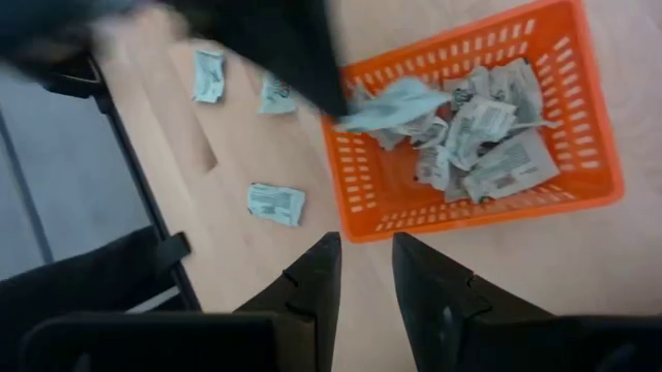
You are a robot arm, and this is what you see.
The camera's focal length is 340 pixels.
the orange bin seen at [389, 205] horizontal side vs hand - Right.
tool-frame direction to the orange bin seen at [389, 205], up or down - Down.
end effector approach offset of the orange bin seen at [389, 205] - 146 mm.
